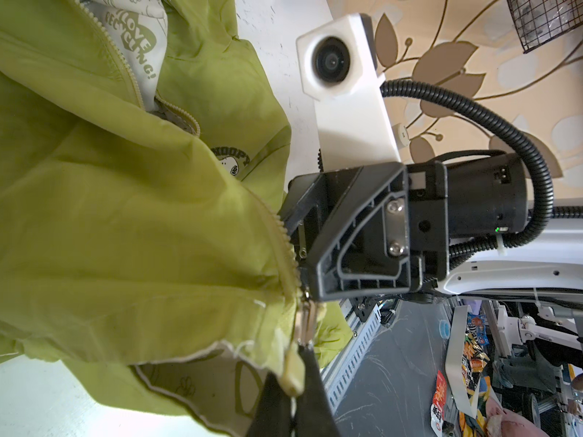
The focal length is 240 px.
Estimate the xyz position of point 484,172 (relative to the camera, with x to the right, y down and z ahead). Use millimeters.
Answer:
(119, -27, 149)

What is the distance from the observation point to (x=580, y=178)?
50.2 cm

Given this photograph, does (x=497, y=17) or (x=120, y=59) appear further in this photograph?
(x=497, y=17)

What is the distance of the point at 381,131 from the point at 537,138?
2.015 ft

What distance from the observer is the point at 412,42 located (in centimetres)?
59.0

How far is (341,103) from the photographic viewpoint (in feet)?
0.51

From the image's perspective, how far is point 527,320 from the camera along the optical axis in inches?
41.99

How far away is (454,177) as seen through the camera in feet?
0.50

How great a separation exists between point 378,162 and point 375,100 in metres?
0.04

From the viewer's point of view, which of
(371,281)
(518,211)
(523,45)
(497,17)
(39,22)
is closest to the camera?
(371,281)

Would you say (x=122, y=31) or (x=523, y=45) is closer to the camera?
(x=122, y=31)

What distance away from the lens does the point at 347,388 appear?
0.43 metres

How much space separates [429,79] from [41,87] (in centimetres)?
71.0

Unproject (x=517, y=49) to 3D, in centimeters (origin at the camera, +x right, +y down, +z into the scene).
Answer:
(45.8, -31.9, 48.6)

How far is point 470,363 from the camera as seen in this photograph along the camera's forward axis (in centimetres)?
76.6

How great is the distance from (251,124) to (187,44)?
0.11 metres

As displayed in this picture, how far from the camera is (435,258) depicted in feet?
0.46

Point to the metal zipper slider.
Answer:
[306, 321]
